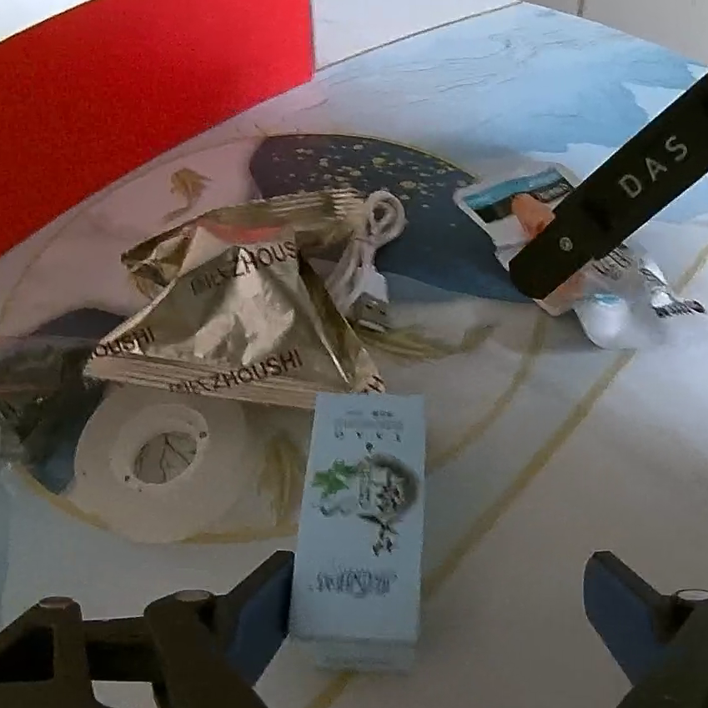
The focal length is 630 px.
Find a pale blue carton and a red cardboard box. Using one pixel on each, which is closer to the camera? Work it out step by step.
Pale blue carton: pixel (359, 529), depth: about 14.6 cm
Red cardboard box: pixel (67, 78), depth: about 23.7 cm
Comparison: 14.6 < 23.7
Closer to the camera: pale blue carton
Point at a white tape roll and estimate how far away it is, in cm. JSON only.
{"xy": [159, 462], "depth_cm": 19.3}
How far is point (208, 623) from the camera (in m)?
0.097
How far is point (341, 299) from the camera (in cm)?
22.6
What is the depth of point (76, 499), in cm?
18.5
